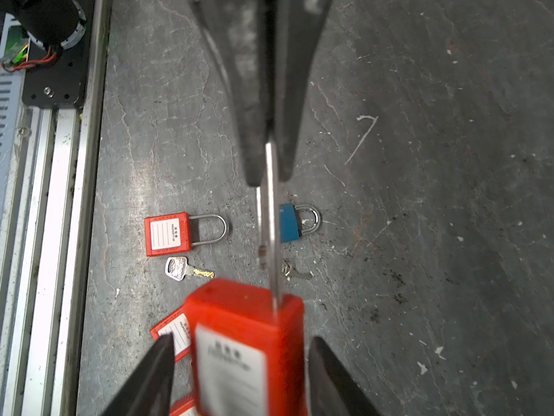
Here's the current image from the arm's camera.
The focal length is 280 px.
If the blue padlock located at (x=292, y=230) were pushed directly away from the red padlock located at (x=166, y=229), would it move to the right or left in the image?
right
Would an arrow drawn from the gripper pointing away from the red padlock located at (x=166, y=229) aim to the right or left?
right
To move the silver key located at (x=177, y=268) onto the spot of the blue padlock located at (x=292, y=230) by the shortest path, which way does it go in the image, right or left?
right
